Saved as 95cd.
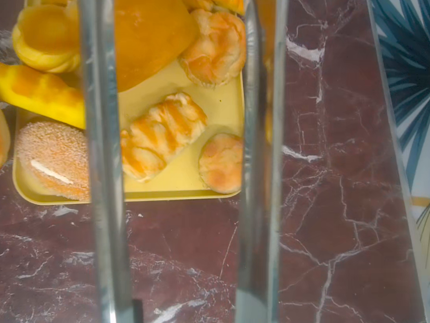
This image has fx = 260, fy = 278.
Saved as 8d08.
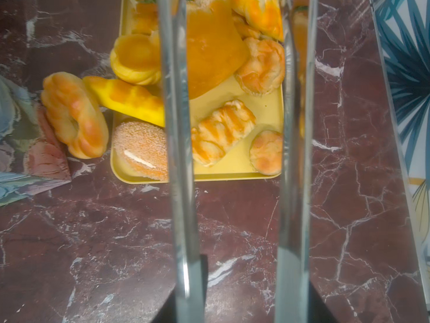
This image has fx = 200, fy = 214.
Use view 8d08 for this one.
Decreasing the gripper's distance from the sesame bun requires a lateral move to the left.
